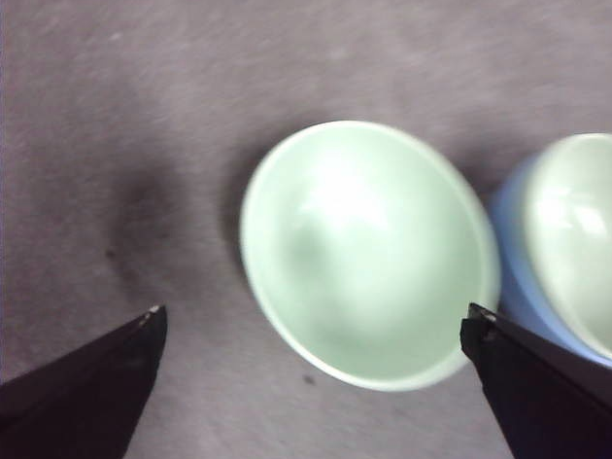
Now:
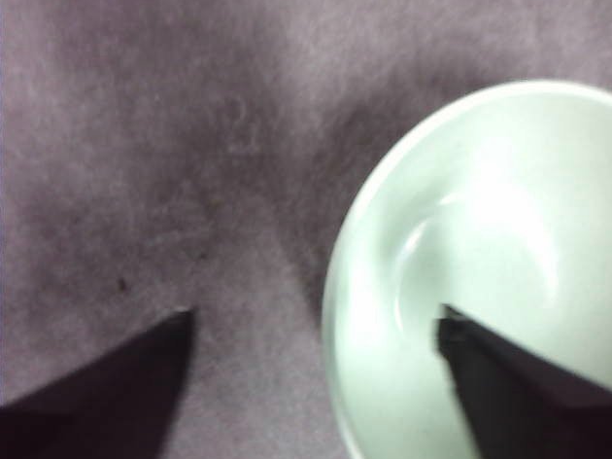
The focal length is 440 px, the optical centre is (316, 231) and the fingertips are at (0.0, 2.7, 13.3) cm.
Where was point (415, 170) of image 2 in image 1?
[288, 175]
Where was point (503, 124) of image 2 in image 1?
[336, 147]
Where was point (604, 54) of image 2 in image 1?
[407, 121]
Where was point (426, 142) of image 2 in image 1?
[290, 154]
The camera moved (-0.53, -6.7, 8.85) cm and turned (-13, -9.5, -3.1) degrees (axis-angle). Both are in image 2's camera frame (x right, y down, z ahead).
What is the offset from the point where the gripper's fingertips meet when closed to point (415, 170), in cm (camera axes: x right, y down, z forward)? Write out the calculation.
Match in image 1: (288, 175)
Lens distortion: small
Corrected for the turn = (288, 175) rotated by (13, 9.5, 3.1) degrees = (368, 69)
Disparity in y = 69 - 170 = -101 px
Pixels from centre = 69 - 231 = -162 px
Depth = (focal length × move down - pixels from centre × move ahead) / disparity = (440 × (-6.7) - (-162) × 8.85) / (-101) = (-2948 - (-1433.7)) / (-101) = -1514.3 / (-101) = 15.0 cm
Right of the camera = (x - centre x) × depth / focal length = (415 - 316) × 15.0 / 440 = 3.4 cm
Down from the camera = (y - centre y) × depth / focal length = (170 - 231) × 15.0 / 440 = -2.1 cm
From the fingertips = (right, down, depth) - fingertips = (3.4, -2.1, 15.0) - (0.0, 2.7, 13.3) = (3.4, -4.8, 1.7) cm
If I closed now, would that point be between the fingertips? no
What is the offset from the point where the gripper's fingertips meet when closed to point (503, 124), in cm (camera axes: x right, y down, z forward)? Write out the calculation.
Match in image 1: (336, 147)
Lens distortion: small
Corrected for the turn = (336, 147) rotated by (13, 9.5, 3.1) degrees = (423, 37)
Disparity in y = 37 - 124 = -87 px
Pixels from centre = 37 - 231 = -194 px
Depth = (focal length × move down - pixels from centre × move ahead) / disparity = (440 × (-6.7) - (-194) × 8.85) / (-87) = (-2948 - (-1716.9)) / (-87) = -1231.1 / (-87) = 14.2 cm
Right of the camera = (x - centre x) × depth / focal length = (503 - 316) × 14.2 / 440 = 6.0 cm
Down from the camera = (y - centre y) × depth / focal length = (124 - 231) × 14.2 / 440 = -3.5 cm
From the fingertips = (right, down, depth) - fingertips = (6.0, -3.5, 14.2) - (0.0, 2.7, 13.3) = (6.0, -6.2, 0.9) cm
If I closed now, would that point be between the fingertips? no
